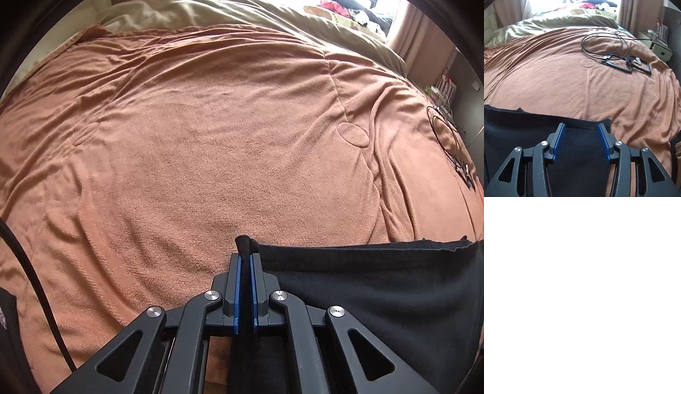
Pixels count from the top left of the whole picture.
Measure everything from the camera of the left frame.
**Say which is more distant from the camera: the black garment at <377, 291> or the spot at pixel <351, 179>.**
the spot at pixel <351, 179>

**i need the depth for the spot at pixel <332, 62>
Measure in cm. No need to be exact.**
about 27 cm

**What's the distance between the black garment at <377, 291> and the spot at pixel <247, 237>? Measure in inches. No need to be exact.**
about 5 in

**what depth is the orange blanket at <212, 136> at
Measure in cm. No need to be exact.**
about 19 cm

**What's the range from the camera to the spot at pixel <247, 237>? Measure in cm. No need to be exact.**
about 13 cm

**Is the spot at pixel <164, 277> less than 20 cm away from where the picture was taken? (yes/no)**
yes

